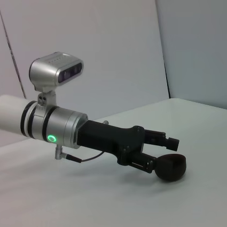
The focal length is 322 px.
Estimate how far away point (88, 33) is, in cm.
83.6
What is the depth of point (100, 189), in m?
0.504
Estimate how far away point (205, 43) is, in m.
0.808
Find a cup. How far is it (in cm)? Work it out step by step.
Location: (170, 167)
Endpoints: (155, 168), (186, 168)
Apparent size = 186 - 155 = 31 px
True size: about 4.8 cm
Depth = focal length * true size / apparent size = 322 * 4.8 / 31 = 49.9 cm
